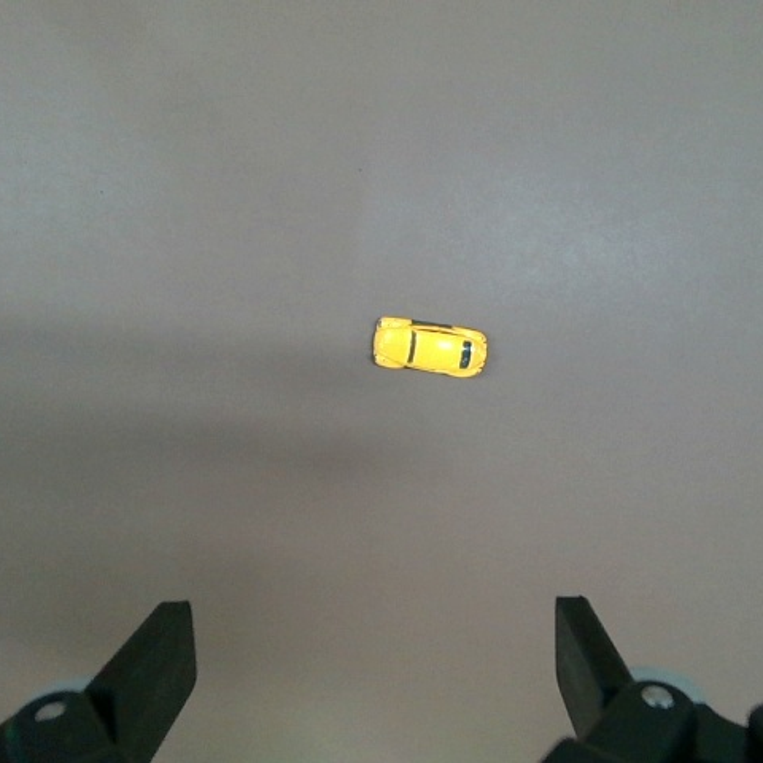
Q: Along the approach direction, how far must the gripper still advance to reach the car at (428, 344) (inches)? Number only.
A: 15.6
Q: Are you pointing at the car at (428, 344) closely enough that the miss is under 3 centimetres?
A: no
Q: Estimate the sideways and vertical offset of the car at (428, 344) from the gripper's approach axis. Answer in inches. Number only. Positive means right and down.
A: (1.0, -2.0)
